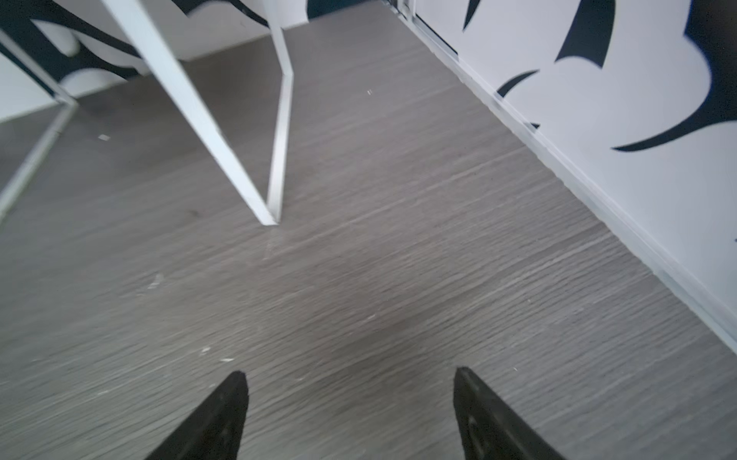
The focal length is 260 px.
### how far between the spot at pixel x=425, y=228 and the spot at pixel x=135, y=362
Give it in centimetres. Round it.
Roughly 22 centimetres in a straight line.

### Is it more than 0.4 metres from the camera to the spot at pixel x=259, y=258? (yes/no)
no

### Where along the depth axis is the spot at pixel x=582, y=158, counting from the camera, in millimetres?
The spot at pixel x=582, y=158 sits about 241 millimetres away.

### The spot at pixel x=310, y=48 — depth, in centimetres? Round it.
I'd say 35 centimetres.

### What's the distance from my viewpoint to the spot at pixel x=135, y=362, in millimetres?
About 176 millimetres from the camera.

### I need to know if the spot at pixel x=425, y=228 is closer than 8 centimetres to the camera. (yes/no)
no

